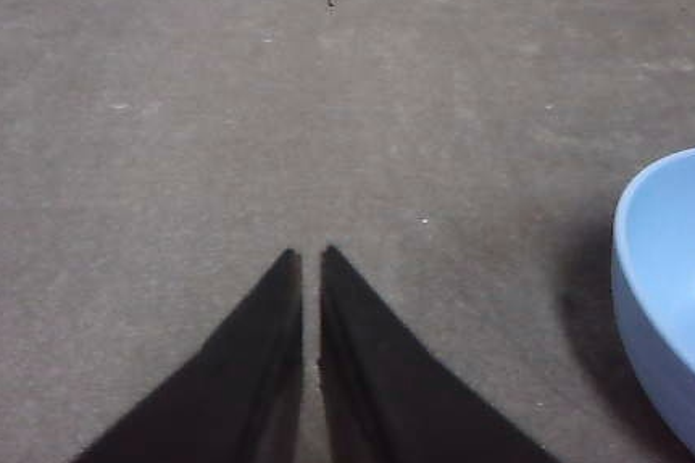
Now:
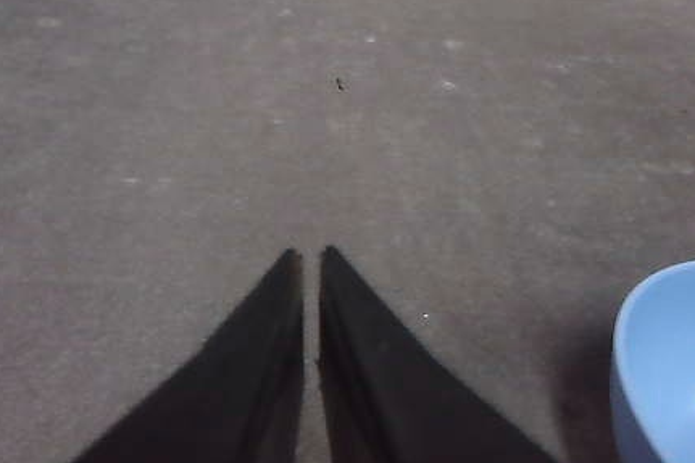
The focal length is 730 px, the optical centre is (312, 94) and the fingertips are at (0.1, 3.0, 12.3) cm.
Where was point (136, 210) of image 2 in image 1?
[126, 135]
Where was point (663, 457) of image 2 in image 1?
[667, 337]
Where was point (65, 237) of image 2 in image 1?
[55, 164]
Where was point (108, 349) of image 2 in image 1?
[107, 269]
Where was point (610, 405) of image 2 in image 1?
[612, 298]
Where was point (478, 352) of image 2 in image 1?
[478, 253]
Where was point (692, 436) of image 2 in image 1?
out of view
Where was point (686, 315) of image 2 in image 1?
[686, 202]
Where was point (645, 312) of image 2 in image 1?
[644, 202]
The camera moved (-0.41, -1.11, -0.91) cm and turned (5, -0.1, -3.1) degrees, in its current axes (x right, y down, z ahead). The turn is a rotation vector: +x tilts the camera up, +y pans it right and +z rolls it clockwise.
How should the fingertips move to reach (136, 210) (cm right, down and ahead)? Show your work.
Same point in image 1: (126, 135)
Lens distortion: small
With the camera's turn undone = (126, 135) rotated by (-5, 0.1, 3.1) degrees = (122, 189)
Shift in y = 189 - 210 = -21 px
Pixels from centre = 189 - 94 = 95 px
Depth = (focal length * move down - pixels from centre * move ahead) / shift = (730 * (-1.11) - 95 * (-0.91)) / (-21) = (-810.3 - (-86.45)) / (-21) = -723.85 / (-21) = 34.5 cm
Right of the camera = (x - centre x) * depth / focal length = (136 - 312) * 34.5 / 730 = -8.3 cm
Down from the camera = (y - centre y) * depth / focal length = (210 - 94) * 34.5 / 730 = 5.5 cm
From the fingertips = (right, down, depth) - fingertips = (-8.3, 5.5, 34.5) - (0.1, 3.0, 12.3) = (-8.4, 2.5, 22.2) cm
Is that point where the fingertips would close? no
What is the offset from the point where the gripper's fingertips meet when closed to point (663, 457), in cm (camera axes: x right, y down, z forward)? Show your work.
Same point in image 1: (667, 337)
Lens distortion: small
With the camera's turn undone = (667, 337) rotated by (-5, 0.1, 3.1) degrees = (665, 430)
Shift in y = 430 - 457 = -27 px
Pixels from centre = 430 - 94 = 336 px
Depth = (focal length * move down - pixels from centre * move ahead) / shift = (730 * (-1.11) - 336 * (-0.91)) / (-27) = (-810.3 - (-305.76)) / (-27) = -504.54 / (-27) = 18.7 cm
Right of the camera = (x - centre x) * depth / focal length = (663 - 312) * 18.7 / 730 = 9.0 cm
Down from the camera = (y - centre y) * depth / focal length = (457 - 94) * 18.7 / 730 = 9.3 cm
From the fingertips = (right, down, depth) - fingertips = (9.0, 9.3, 18.7) - (0.1, 3.0, 12.3) = (8.9, 6.3, 6.4) cm
Is that point where the fingertips would close? no
